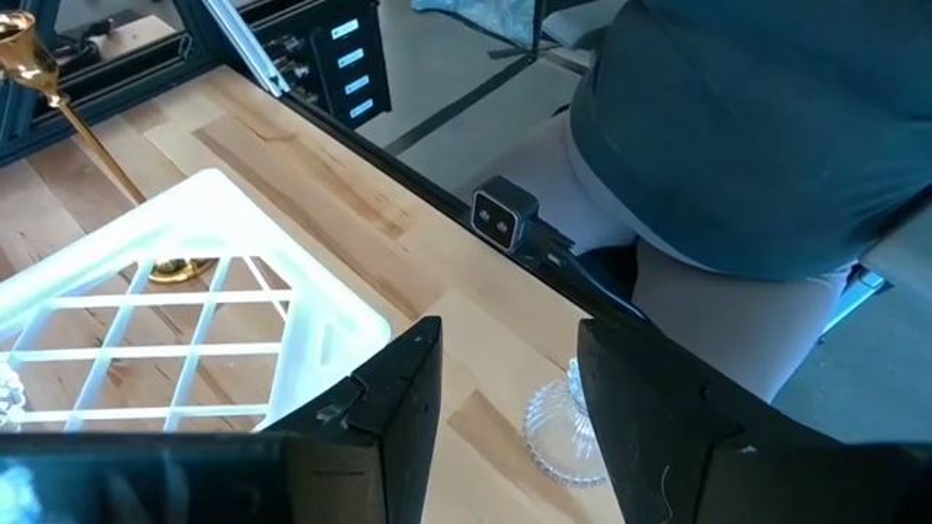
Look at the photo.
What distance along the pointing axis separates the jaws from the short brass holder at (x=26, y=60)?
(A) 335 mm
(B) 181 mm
B
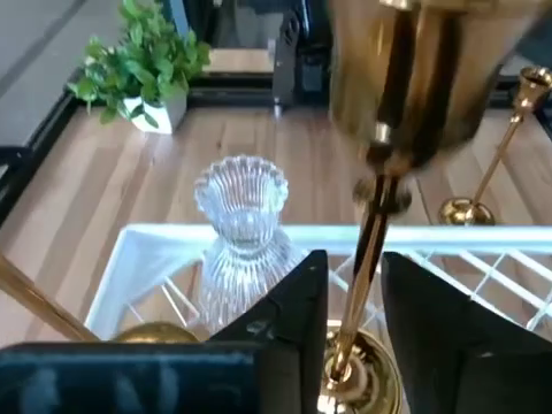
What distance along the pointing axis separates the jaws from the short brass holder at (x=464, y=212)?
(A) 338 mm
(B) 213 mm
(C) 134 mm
A
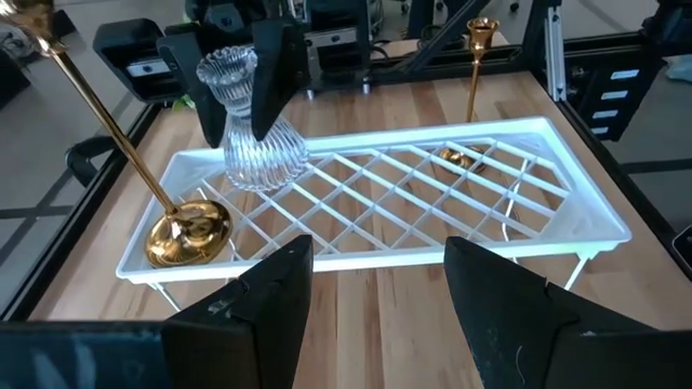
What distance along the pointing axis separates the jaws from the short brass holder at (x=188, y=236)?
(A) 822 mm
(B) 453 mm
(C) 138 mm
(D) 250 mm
C
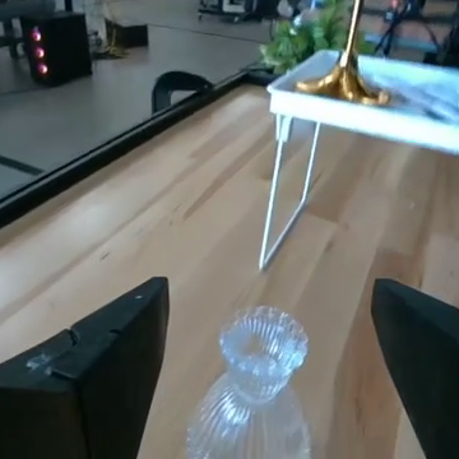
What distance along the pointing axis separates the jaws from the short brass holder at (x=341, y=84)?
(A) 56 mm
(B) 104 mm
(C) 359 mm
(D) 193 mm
D
